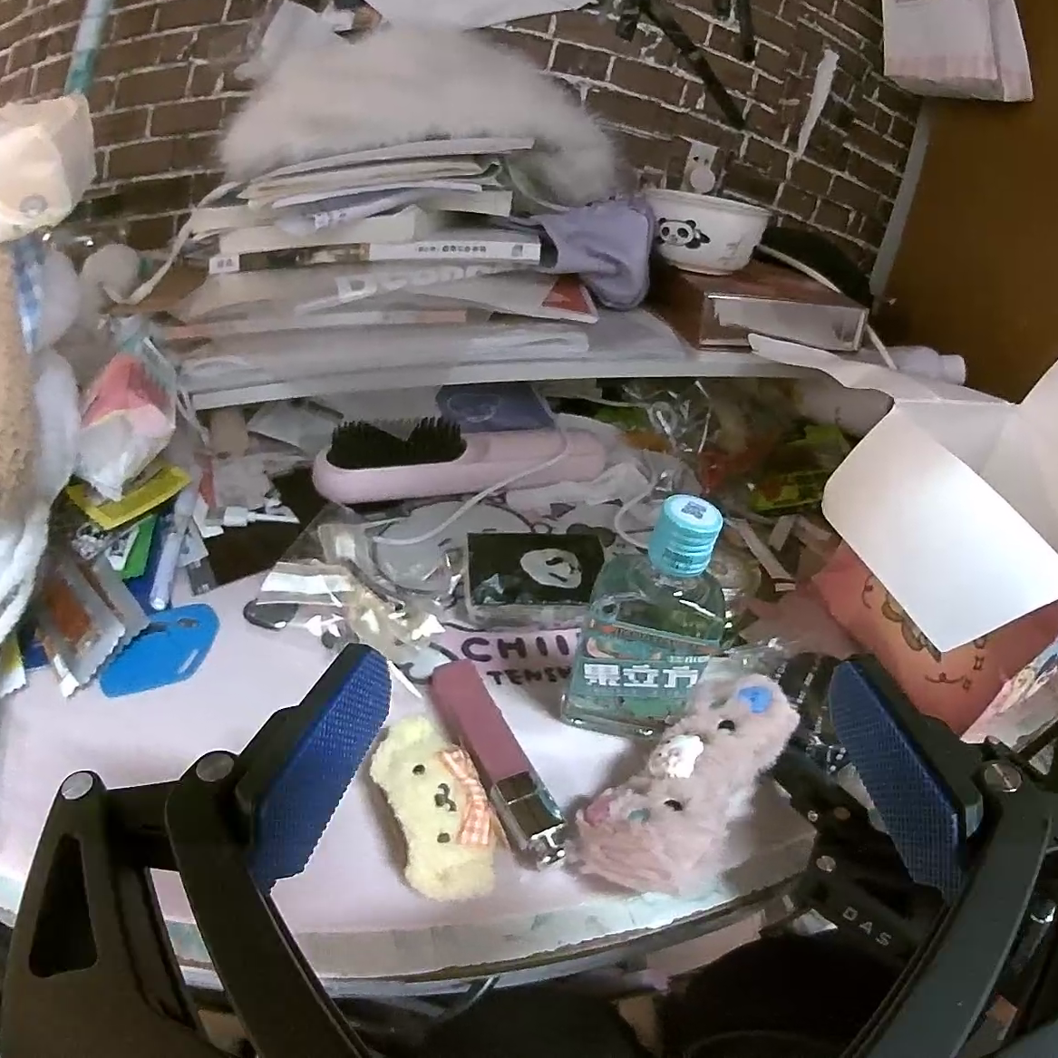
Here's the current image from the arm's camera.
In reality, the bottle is 50 mm wide.
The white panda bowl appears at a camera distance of 398 mm.
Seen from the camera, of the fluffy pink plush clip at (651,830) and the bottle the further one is the bottle.
